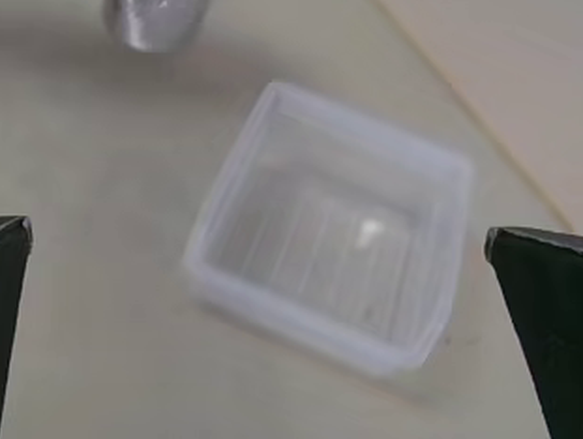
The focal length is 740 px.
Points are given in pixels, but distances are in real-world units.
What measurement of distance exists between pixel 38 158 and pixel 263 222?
10.8 centimetres

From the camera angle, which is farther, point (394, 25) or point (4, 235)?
point (394, 25)

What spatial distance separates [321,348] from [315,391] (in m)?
0.019

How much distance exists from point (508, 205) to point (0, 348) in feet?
1.168

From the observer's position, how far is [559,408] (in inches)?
3.58

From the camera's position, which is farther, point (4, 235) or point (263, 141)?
point (263, 141)

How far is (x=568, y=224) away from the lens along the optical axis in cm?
40.6

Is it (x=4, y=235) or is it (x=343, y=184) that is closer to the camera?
(x=4, y=235)

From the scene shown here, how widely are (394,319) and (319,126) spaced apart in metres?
0.110

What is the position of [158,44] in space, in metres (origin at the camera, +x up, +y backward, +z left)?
(0.086, -0.355, 0.065)

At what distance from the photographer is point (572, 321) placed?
3.47 inches

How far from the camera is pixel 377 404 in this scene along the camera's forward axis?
0.307 m

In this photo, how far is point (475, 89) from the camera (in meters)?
0.459

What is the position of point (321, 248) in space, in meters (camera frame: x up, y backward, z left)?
(-0.013, -0.349, -0.013)

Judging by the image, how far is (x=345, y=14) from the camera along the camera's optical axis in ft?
1.590

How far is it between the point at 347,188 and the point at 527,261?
28.1 cm

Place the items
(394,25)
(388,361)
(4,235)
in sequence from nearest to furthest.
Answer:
1. (4,235)
2. (388,361)
3. (394,25)

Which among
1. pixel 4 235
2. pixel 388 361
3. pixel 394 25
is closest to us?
pixel 4 235

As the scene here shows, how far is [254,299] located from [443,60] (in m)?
0.233

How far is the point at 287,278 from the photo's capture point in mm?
332

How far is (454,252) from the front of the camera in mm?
344

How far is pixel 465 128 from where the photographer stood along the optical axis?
1.449ft

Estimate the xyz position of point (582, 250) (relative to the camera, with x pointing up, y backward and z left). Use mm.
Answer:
(-3, -87, -32)
